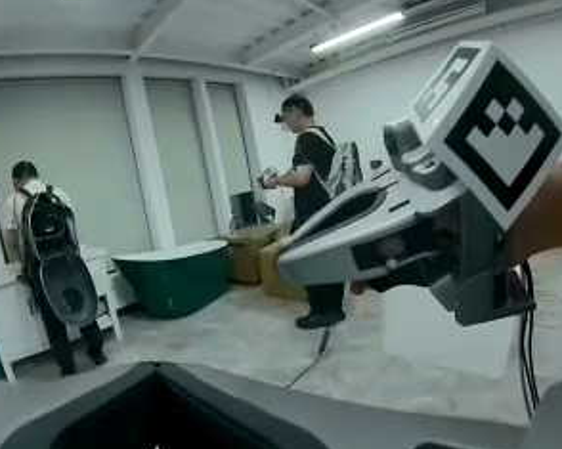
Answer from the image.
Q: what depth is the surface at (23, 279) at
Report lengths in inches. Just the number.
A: 55.7
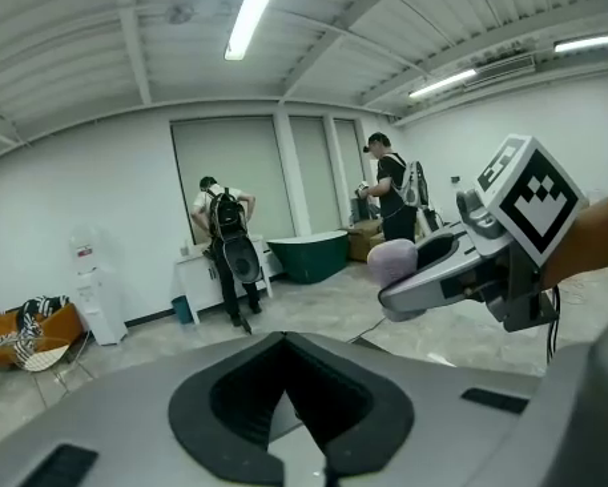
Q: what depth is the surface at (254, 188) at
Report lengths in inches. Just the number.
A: 112.8
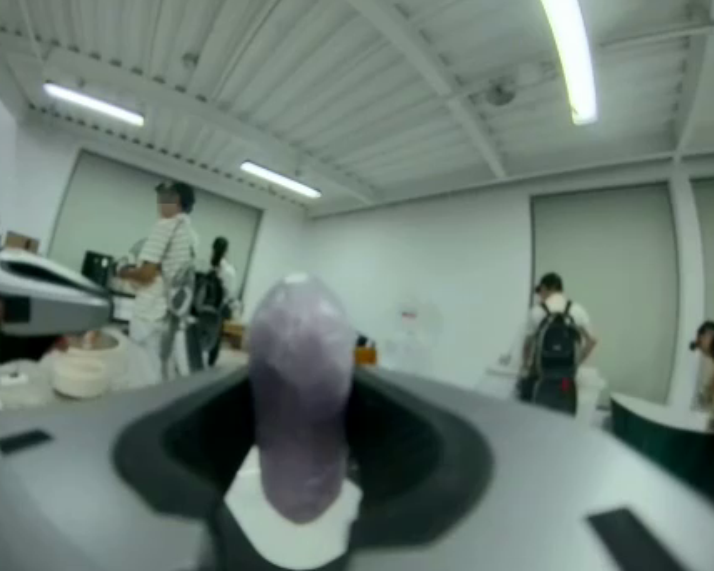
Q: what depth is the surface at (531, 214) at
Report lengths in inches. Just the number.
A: 101.8
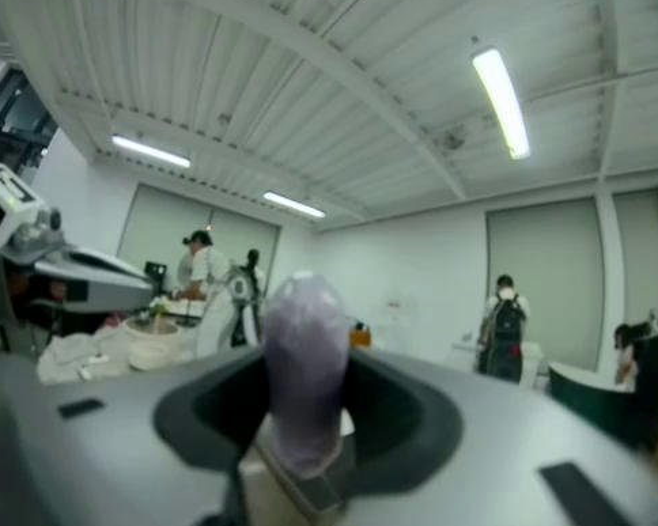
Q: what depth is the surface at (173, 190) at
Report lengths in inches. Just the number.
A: 133.3
